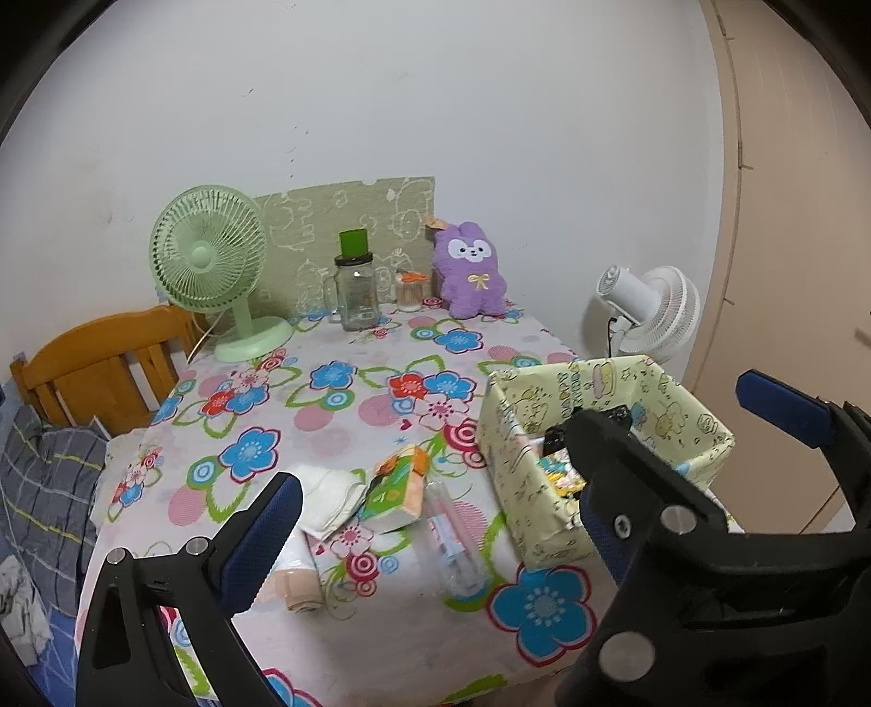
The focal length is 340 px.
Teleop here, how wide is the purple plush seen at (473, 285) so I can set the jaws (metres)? 0.118 metres.
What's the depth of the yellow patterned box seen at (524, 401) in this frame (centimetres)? 31.6 centimetres.
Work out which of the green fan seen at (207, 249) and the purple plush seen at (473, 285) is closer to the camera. The green fan.
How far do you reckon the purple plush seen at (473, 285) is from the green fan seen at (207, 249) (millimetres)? 483 millimetres.
